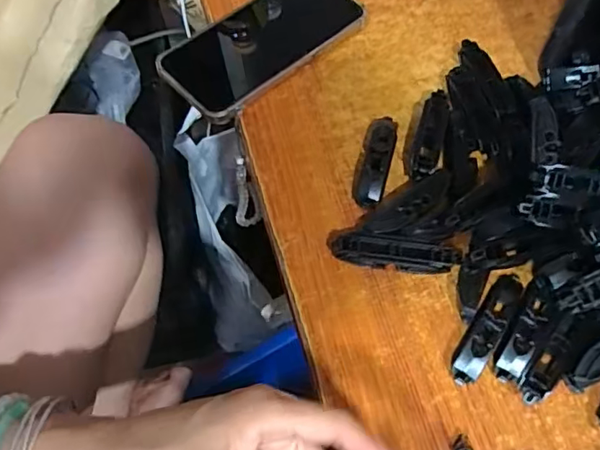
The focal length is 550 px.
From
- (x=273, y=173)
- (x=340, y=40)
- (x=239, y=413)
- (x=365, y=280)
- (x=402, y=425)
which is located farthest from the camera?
(x=340, y=40)

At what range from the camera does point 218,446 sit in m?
0.240

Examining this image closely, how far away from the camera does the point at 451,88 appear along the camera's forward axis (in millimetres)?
426

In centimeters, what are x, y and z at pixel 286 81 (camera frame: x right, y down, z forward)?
(-1.0, -11.4, 44.0)

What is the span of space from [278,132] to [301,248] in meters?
0.101

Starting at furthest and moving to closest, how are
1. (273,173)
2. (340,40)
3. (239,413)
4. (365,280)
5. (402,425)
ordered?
(340,40)
(273,173)
(365,280)
(402,425)
(239,413)

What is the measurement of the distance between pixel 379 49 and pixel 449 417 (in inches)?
11.67

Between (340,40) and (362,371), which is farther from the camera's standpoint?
(340,40)

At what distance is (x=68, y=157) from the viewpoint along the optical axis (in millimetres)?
381

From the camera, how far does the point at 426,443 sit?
0.315 m

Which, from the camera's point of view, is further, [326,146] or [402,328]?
[326,146]

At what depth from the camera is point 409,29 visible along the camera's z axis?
473 mm

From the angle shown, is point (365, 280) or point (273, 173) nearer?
point (365, 280)

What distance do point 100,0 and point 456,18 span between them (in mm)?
409

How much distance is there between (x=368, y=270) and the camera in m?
0.366

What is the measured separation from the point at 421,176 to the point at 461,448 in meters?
0.176

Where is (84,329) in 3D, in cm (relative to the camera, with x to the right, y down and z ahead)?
(-14.1, 6.9, 37.2)

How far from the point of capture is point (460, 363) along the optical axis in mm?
325

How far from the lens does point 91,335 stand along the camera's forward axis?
376 mm

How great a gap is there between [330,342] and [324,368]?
0.016 m

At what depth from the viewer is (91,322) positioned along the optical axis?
1.226 feet

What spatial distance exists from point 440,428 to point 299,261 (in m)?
0.135

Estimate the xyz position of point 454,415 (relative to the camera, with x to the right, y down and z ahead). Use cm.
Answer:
(9.1, 11.2, 32.3)
